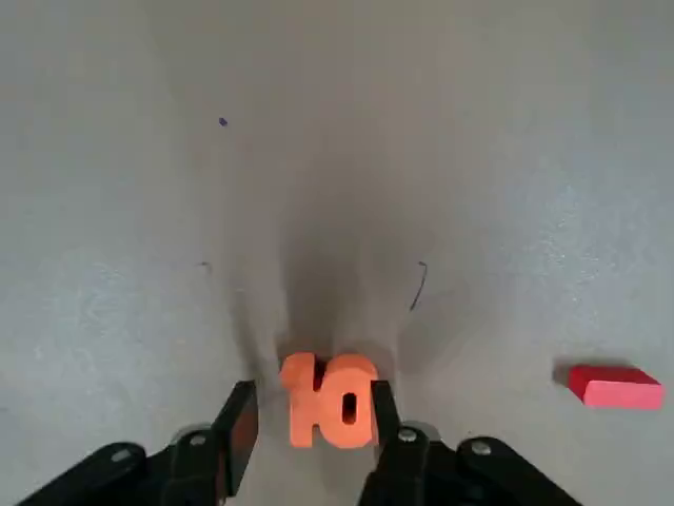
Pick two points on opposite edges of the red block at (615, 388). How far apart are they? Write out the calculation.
Physical span ≈ 1.6 cm
Edge pixels: (615, 407), (617, 367)
Span in the image = √((617 − 615)² + (407 − 367)²) = 40 px
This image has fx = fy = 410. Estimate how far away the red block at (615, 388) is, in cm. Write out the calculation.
Distance from the camera = focal length × physical span ÷ span in the image = 410 × 1.6 ÷ 40 = 16.4 cm
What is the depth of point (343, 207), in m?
0.16
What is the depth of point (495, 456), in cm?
9.6
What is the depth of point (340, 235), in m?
0.16
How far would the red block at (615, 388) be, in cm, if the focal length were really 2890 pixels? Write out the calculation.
Distance from the camera = focal length × physical span ÷ span in the image = 2890 × 1.6 ÷ 40 = 115.6 cm
